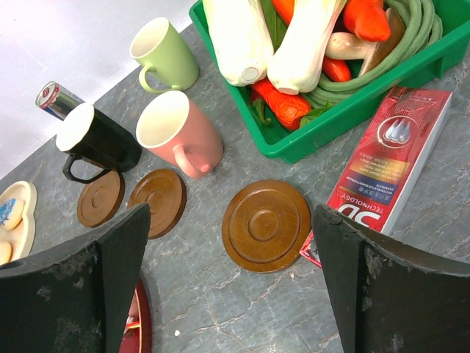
Operator: If a vertical line swept across the image from left to right, which would it hit last: the pink mug near (183,128) or the black mug near (90,137)?
Robot: The pink mug
Operator: Which of the black mug near (90,137) or the pink mug near (183,128) would come nearer the other if slid rightward in the camera's view?
Robot: The black mug
